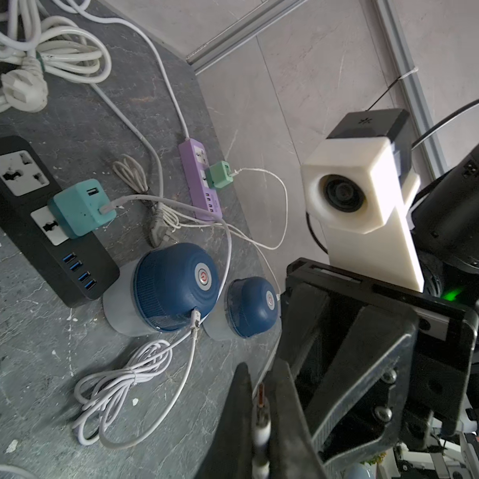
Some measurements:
[request] If the two were slid sideways, each keeping its distance from the camera, until they overlapped in the picture, which of the teal adapter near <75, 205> or the purple power strip near <192, 152> would be partly hidden?
a: the purple power strip
b: the teal adapter
[reply] a
[request] Seen from the camera, does reaching the teal adapter from its right put the hand between the black power strip near <0, 170> and the teal adapter?
a: no
b: yes
[reply] a
[request] Which way would a fan aimed from the purple power strip near <192, 152> at the teal adapter push the air, left or right as seen by the camera?
a: left
b: right
[reply] a
[request] The arm nudges the black power strip near <0, 170> directly toward the purple power strip near <192, 152>. In which image direction does the black power strip near <0, 170> move, right or left?
a: right
b: left
[reply] a
